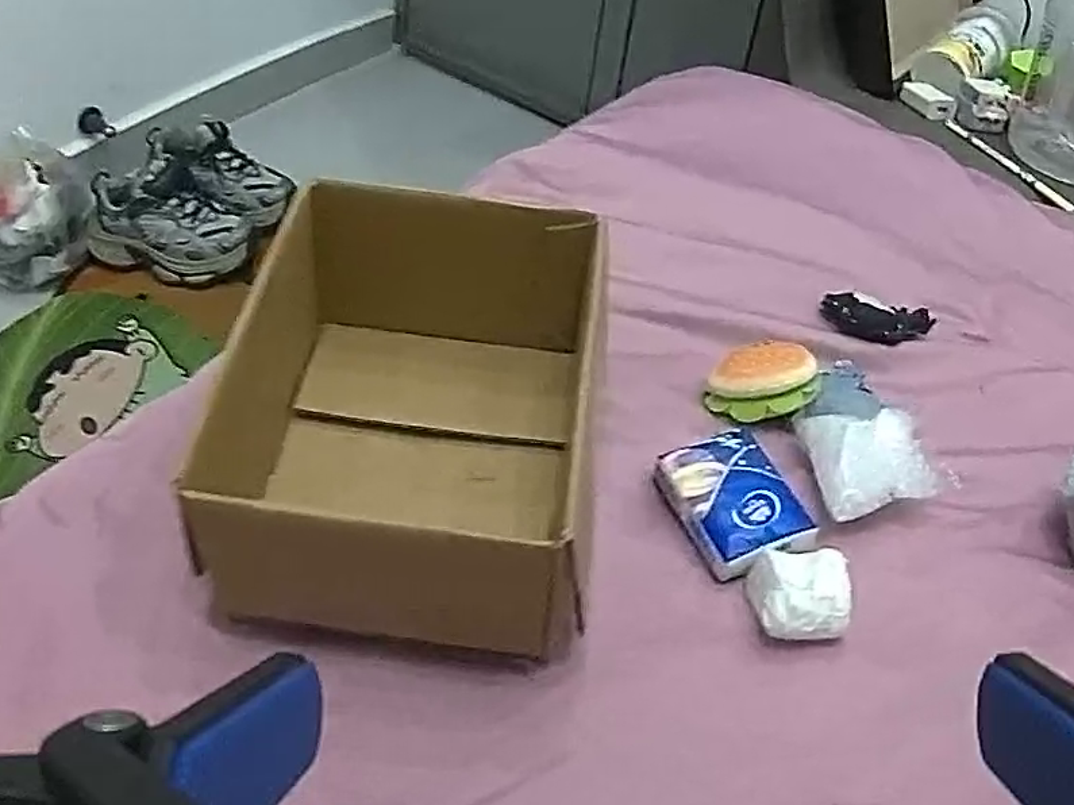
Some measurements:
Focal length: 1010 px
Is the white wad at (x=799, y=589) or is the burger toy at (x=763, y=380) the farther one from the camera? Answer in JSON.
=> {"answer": "burger toy"}
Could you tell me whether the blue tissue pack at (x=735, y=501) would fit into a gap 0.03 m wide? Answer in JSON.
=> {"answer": false}
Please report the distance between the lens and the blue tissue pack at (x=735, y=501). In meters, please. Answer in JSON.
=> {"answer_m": 0.464}
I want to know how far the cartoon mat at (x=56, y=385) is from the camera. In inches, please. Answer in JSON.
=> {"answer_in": 40.4}
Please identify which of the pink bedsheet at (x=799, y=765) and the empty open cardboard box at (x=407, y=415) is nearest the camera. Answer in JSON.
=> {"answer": "pink bedsheet"}
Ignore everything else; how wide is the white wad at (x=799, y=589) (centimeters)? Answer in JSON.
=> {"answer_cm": 4.7}
